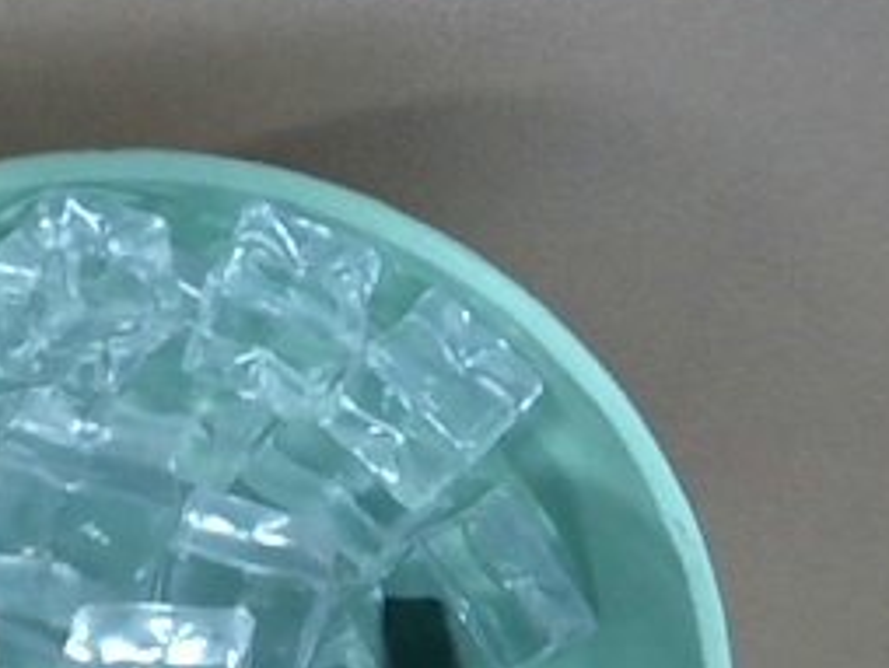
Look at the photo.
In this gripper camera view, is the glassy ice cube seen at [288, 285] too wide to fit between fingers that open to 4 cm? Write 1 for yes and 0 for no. 0
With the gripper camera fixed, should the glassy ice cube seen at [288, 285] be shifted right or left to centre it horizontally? Right
